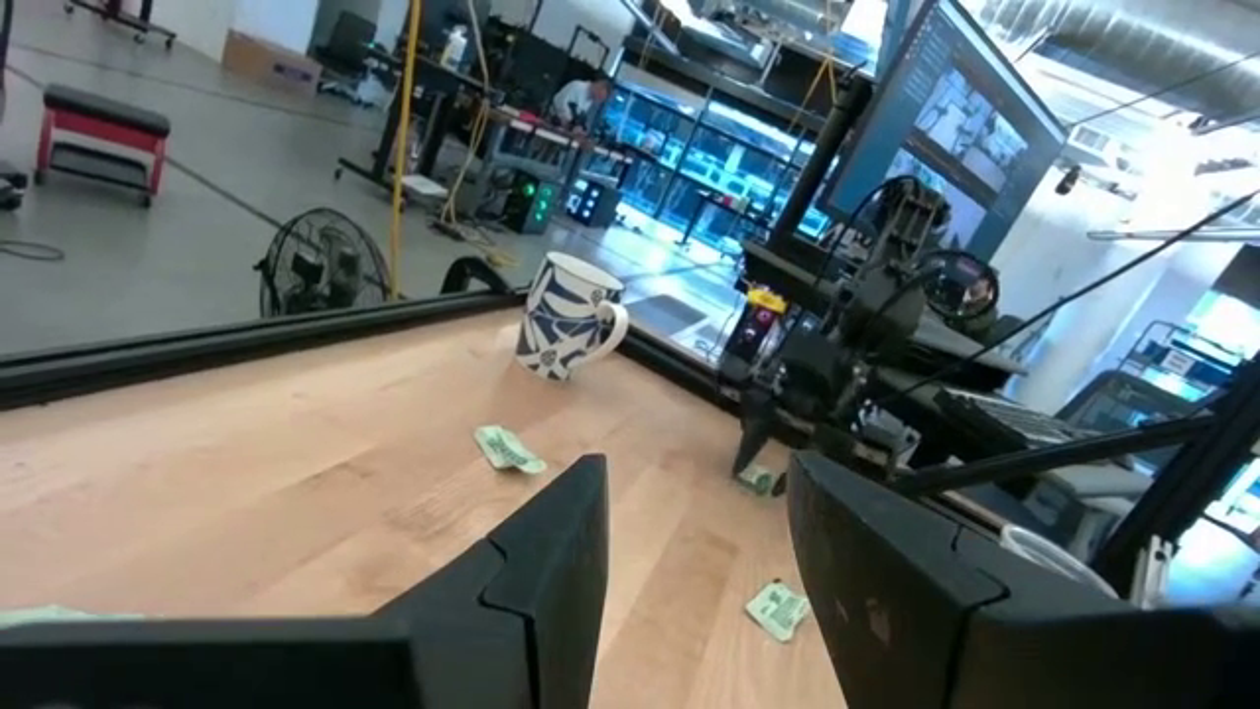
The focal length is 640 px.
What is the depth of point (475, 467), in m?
0.430
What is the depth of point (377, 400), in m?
0.452
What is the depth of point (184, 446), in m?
0.330
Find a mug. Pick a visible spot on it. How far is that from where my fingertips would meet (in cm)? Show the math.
Where the fingertips would meet: at (694, 473), depth: about 11.0 cm
Mug: at (575, 325), depth: about 60.0 cm
Forward = object depth - fingertip depth = 60.0 - 11.0 = 49.0 cm
Right of the fingertips: about -6.6 cm
Down from the fingertips: about -5.2 cm
Straight-line distance = sqrt(forward^2 + right^2 + down^2) = sqrt(49.0^2 + (-6.6)^2 + (-5.2)^2) = 49.7 cm
